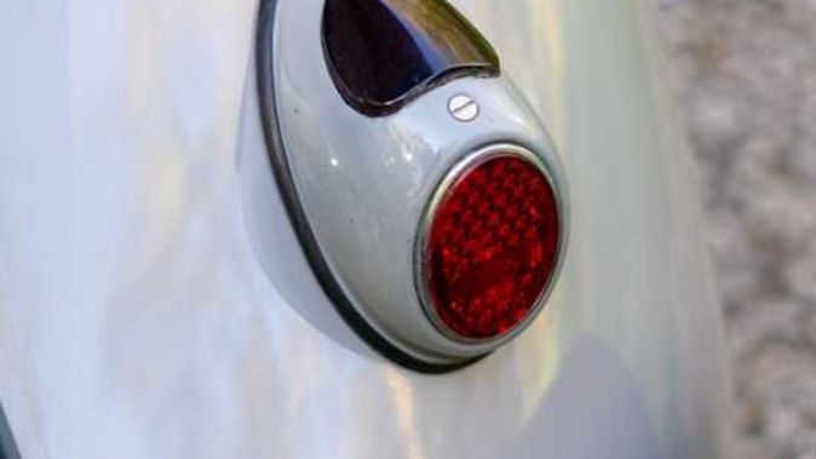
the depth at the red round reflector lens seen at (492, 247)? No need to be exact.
102 cm.

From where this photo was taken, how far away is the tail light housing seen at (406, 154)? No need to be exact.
101 cm.

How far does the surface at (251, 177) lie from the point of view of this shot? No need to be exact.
102 cm.

